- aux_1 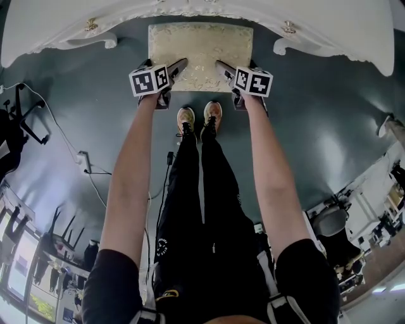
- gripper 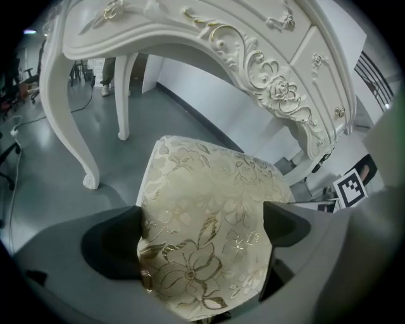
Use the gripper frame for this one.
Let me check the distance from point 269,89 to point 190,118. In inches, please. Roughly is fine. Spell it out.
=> Forty-three inches
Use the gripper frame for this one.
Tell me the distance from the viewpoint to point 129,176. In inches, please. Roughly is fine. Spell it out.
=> Seventeen inches
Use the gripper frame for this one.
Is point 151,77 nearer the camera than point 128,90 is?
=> No
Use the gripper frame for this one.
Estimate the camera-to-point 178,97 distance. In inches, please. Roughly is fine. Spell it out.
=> Forty-seven inches
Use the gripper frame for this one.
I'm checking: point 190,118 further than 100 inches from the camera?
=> No
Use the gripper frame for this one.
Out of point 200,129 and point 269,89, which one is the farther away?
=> Point 200,129
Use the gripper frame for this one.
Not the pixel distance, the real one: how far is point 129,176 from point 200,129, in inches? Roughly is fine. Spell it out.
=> Thirty-two inches
